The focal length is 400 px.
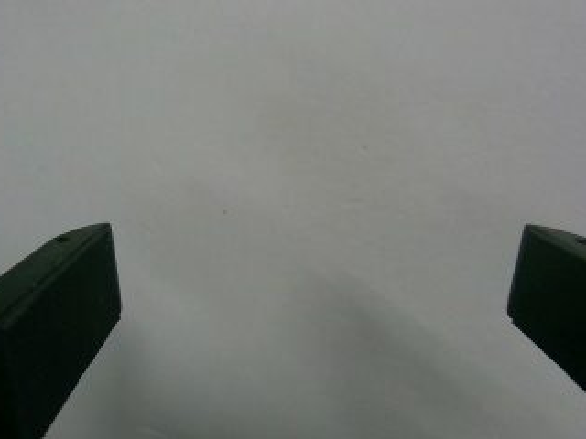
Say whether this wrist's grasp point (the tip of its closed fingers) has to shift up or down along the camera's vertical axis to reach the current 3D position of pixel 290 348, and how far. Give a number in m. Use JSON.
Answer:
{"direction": "down", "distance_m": 0.036}

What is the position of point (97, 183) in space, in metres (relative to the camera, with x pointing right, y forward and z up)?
(-0.081, 0.160, 0.015)

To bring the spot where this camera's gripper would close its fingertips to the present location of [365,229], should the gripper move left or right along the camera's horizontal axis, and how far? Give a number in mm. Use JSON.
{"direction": "right", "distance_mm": 24}

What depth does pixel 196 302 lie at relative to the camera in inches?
5.65

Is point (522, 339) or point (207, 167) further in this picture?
point (207, 167)

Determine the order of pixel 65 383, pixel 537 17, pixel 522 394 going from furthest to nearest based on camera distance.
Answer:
pixel 537 17
pixel 522 394
pixel 65 383

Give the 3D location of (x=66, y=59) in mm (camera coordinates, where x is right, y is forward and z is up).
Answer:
(-107, 182, 76)

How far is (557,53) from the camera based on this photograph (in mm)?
181

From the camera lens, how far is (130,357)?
13.7 cm

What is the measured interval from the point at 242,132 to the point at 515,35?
0.132 metres

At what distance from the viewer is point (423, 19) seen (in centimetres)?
18.9

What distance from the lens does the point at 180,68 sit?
7.07 inches

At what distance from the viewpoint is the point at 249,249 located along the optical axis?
15.0 centimetres

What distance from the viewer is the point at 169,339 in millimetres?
139

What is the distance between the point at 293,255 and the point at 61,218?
0.310 ft

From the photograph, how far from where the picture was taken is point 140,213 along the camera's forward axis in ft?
0.510

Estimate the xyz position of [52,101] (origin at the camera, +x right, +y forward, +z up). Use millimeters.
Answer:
(-109, 173, 53)

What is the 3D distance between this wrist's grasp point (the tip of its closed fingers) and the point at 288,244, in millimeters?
39

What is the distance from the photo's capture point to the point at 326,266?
0.486 feet

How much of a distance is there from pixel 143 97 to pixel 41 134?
0.047 meters

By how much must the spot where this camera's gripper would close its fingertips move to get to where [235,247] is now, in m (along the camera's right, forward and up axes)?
(-0.025, 0.038, -0.002)

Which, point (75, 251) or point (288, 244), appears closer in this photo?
point (75, 251)

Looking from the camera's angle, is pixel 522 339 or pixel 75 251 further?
pixel 522 339

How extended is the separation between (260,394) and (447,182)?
4.18 inches

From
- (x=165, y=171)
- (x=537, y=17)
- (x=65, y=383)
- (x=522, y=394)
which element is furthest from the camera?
(x=537, y=17)

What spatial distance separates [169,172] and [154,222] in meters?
0.022

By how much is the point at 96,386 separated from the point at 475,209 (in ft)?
0.502
